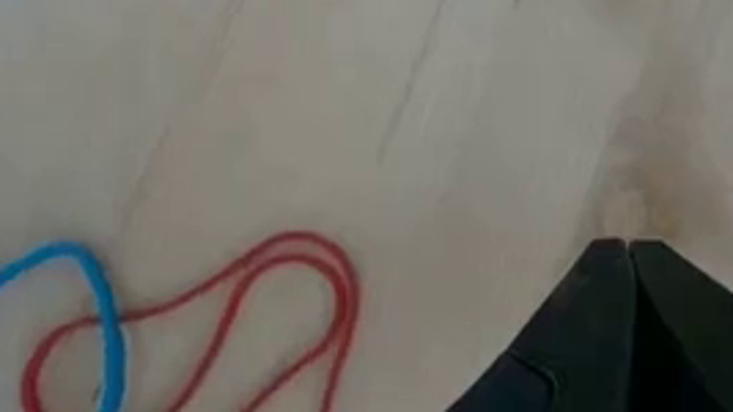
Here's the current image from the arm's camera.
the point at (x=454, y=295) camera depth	20.6 centimeters
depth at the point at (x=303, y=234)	20.8 centimeters
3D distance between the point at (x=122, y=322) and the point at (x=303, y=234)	4.4 centimeters
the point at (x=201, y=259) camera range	21.1 centimeters
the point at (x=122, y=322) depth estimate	21.3 centimeters
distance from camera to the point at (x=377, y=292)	20.8 centimeters
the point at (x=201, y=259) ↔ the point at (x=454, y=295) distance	5.7 centimeters
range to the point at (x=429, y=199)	20.6 centimeters
